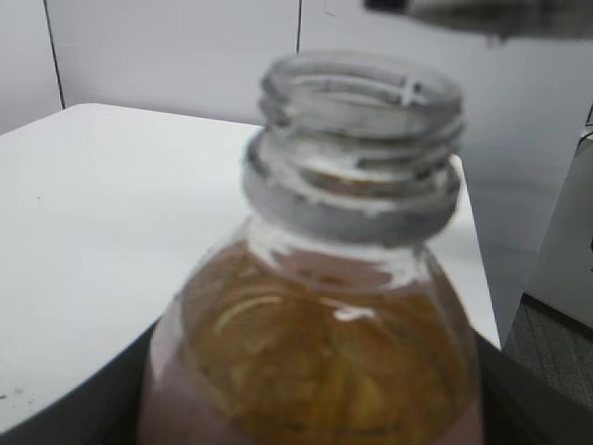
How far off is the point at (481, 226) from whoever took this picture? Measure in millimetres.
Estimated at 662 millimetres.
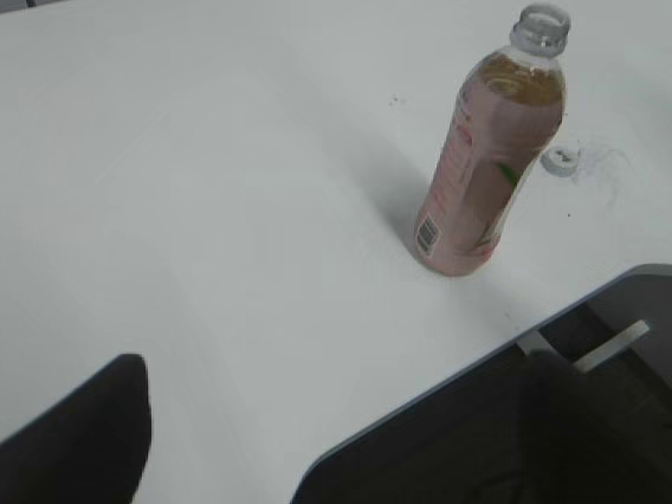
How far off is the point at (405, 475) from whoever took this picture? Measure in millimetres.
Estimated at 1078 millimetres.
